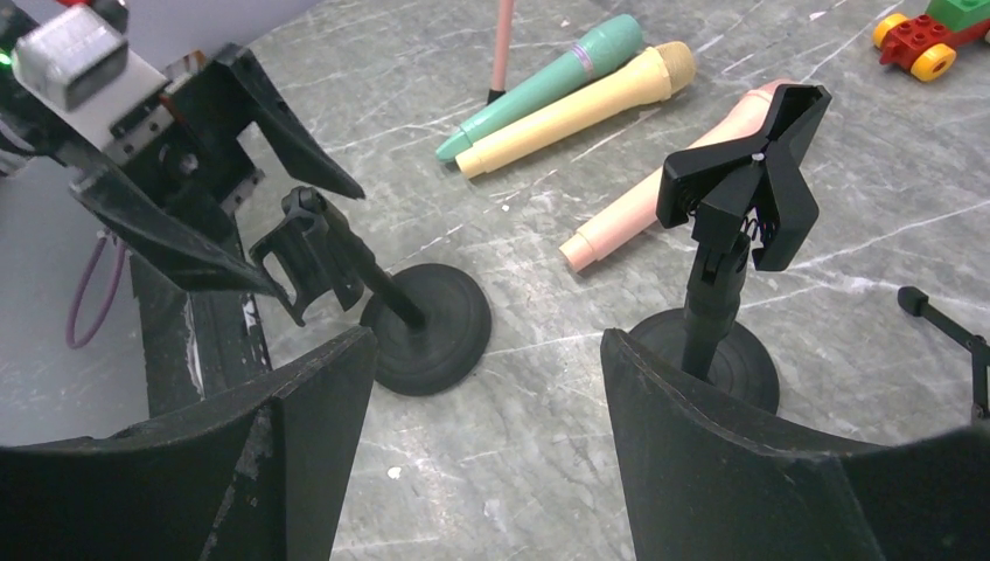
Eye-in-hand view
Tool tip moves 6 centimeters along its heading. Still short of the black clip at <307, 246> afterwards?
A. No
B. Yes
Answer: B. Yes
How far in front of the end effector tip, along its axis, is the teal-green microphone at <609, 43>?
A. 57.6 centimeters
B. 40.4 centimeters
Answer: B. 40.4 centimeters
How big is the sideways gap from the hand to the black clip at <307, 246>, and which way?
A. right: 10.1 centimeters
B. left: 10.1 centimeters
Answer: B. left: 10.1 centimeters
